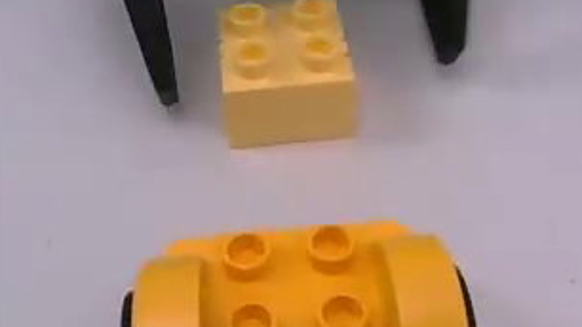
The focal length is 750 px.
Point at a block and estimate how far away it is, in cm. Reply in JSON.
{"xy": [293, 111], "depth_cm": 18.4}
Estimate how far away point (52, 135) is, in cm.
19.9
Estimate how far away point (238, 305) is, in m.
0.13
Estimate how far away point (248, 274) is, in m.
0.14
